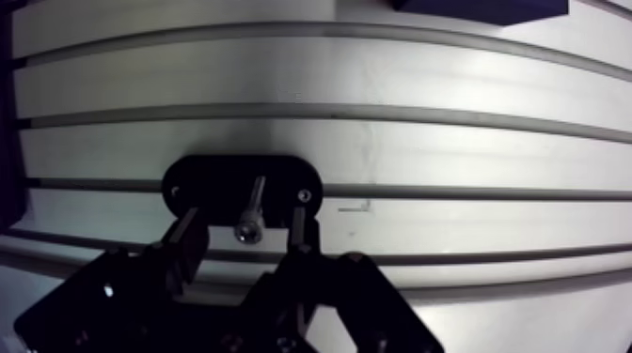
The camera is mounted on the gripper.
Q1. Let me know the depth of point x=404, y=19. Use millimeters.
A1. ~194 millimetres

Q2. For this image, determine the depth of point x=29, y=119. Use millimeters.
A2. ~223 millimetres

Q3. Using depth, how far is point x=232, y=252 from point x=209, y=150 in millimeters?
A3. ~75 millimetres

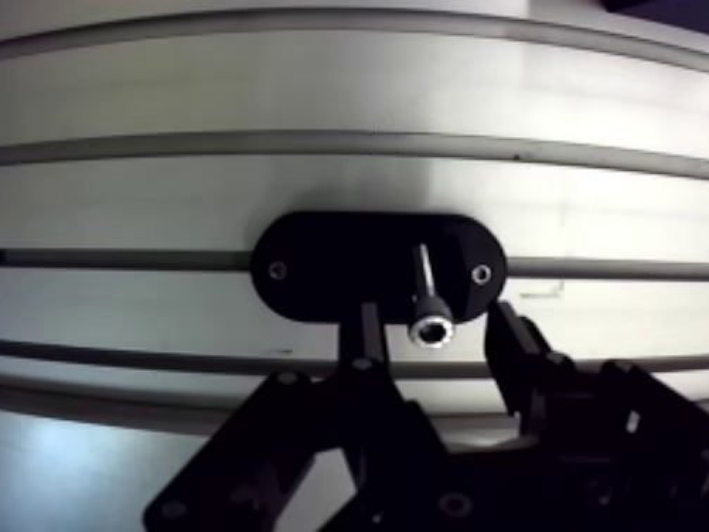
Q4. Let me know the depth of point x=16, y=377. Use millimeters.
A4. ~246 millimetres

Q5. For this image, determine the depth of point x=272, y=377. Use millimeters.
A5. ~130 millimetres

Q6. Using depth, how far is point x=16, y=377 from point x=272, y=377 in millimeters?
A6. ~201 millimetres

